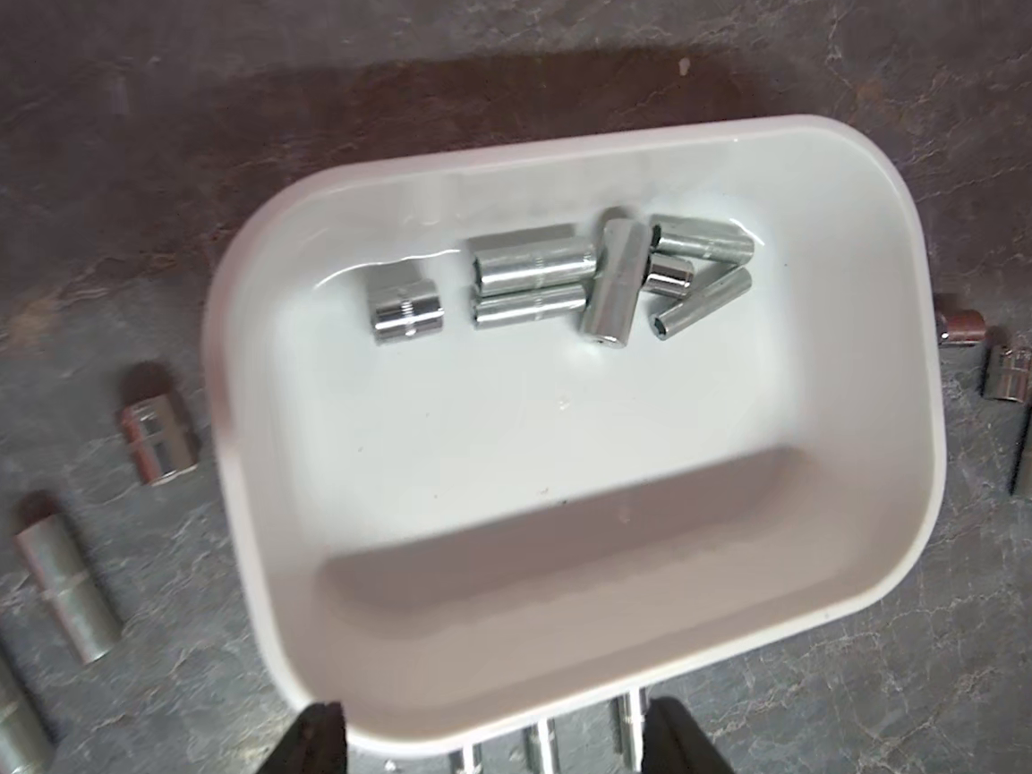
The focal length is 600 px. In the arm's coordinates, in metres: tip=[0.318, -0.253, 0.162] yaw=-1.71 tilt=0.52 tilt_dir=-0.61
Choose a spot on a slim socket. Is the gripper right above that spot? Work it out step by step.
Slim socket: at (709, 297)
Going straight down, the gripper lands at: (398, 521)
Offset right in the image: about 0.133 m
Offset up in the image: about 0.084 m
Image right, in the arm's axes = (cos(yaw), sin(yaw)) = (cos(-1.71), sin(-1.71)) = (-0.139, -0.990)
Image up, in the arm's axes = (-sin(yaw), cos(yaw)) = (0.990, -0.139)
Move = offset right * image right + offset up * image up = 0.133 * (-0.139, -0.990) + 0.084 * (0.990, -0.139) = (0.065, -0.143) m
Target = tip + move = (0.318, -0.253) + (0.065, -0.143) = (0.383, -0.396) m
Length of the move = sqrt(0.065^2 + (-0.143)^2) = 0.157 m
Lined up (within 0.02 m)? 0.157 >= 0.02, so no
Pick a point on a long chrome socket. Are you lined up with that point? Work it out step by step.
Long chrome socket: at (608, 319)
Going straight down, the gripper lands at: (398, 521)
Offset right in the image: about 0.083 m
Offset up in the image: about 0.074 m
Image right, in the arm's axes = (cos(yaw), sin(yaw)) = (cos(-1.71), sin(-1.71)) = (-0.139, -0.990)
Image up, in the arm's axes = (-sin(yaw), cos(yaw)) = (0.990, -0.139)
Move = offset right * image right + offset up * image up = 0.083 * (-0.139, -0.990) + 0.074 * (0.990, -0.139) = (0.062, -0.092) m
Target = tip + move = (0.318, -0.253) + (0.062, -0.092) = (0.380, -0.345) m
Length of the move = sqrt(0.062^2 + (-0.092)^2) = 0.111 m
Lined up (within 0.02 m)? 0.111 >= 0.02, so no
